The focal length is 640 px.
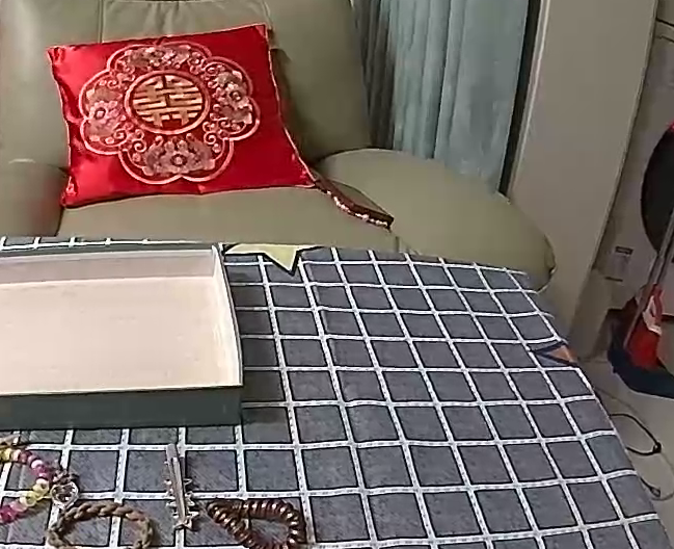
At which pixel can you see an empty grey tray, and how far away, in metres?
[41, 412], 0.387 metres

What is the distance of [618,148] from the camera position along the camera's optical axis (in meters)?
1.316

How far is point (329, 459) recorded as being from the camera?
0.411 meters

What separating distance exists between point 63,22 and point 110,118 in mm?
327

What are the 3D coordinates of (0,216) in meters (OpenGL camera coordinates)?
(-0.475, 0.100, -0.834)

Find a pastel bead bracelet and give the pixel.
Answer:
[1, 485]

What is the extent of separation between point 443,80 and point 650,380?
1058 millimetres

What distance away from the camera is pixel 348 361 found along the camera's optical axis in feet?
1.675

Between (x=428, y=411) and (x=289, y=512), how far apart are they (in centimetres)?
15.3

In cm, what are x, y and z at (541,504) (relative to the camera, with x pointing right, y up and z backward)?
(14.6, -14.7, -40.5)

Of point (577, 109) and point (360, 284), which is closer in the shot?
point (360, 284)

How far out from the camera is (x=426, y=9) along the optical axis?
1326mm

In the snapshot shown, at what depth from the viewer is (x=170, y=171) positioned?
3.561ft

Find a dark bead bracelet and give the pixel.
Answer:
(261,529)

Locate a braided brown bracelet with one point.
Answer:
(103,531)

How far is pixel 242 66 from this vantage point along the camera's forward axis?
1191mm

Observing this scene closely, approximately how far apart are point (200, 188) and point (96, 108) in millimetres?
244

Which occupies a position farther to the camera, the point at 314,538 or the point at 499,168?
the point at 499,168

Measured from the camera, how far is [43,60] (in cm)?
117.9

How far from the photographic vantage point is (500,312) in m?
0.620

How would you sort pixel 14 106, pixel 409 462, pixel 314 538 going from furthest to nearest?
pixel 14 106
pixel 409 462
pixel 314 538
